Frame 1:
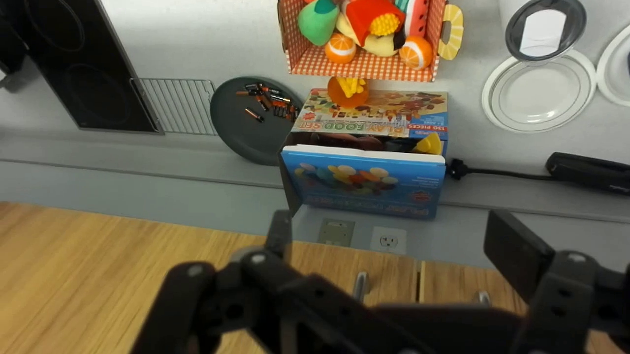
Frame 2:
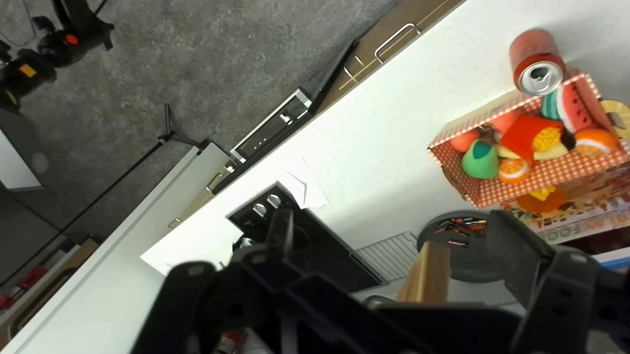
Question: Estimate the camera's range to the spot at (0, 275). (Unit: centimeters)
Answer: 338.0 centimeters

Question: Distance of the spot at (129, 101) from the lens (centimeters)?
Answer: 233.0 centimeters

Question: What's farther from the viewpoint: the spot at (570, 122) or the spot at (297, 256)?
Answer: the spot at (297, 256)

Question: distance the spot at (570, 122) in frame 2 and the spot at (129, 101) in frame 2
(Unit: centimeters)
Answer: 241.4 centimeters

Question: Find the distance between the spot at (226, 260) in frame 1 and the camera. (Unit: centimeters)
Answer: 29.9 centimeters

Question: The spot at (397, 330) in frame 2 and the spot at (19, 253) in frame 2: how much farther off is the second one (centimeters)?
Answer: 346.4 centimeters

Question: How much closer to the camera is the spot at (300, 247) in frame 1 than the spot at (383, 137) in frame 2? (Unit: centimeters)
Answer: 48.7 centimeters

